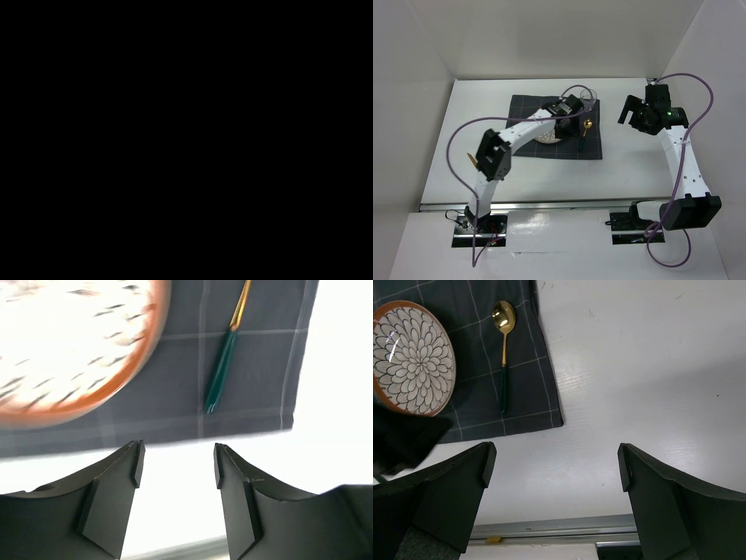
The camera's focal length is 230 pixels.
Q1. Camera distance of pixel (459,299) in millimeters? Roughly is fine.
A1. About 383 mm from the camera.

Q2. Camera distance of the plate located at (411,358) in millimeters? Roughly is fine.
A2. About 433 mm from the camera.

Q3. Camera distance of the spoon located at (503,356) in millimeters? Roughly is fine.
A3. About 385 mm from the camera.

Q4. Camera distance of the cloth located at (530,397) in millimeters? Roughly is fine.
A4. About 392 mm from the camera.

